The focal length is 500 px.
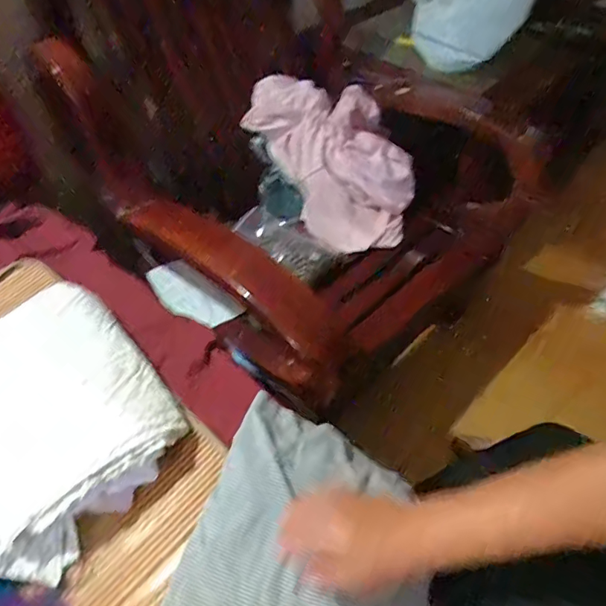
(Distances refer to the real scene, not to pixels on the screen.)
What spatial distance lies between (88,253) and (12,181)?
22.5cm

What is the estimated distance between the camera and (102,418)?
0.61 metres

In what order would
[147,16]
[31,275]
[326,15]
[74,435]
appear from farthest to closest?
1. [326,15]
2. [147,16]
3. [31,275]
4. [74,435]

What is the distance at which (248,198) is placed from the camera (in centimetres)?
117.5

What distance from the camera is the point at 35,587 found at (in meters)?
0.52

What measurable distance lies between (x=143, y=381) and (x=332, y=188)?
23.68 inches

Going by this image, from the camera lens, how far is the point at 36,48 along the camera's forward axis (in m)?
0.79

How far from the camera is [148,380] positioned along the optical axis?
65.7cm

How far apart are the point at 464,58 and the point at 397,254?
50.6 cm

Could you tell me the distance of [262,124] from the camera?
43.51 inches

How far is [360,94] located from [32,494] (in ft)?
3.25

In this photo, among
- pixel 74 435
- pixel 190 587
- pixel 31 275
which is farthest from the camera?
pixel 31 275

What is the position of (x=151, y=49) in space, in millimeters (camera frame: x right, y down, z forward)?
(-303, -507, 991)

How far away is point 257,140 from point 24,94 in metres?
0.46

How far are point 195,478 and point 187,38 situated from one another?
2.778 feet

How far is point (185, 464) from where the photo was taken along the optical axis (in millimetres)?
605

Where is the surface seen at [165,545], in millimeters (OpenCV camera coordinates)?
(-157, 277, 568)

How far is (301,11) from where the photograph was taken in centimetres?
112.3

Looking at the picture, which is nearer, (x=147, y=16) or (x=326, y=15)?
(x=147, y=16)

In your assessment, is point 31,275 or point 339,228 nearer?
point 31,275

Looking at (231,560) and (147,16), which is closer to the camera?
(231,560)

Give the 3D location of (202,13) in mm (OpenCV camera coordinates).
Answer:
(-205, -588, 1006)

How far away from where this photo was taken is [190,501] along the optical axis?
1.936 feet
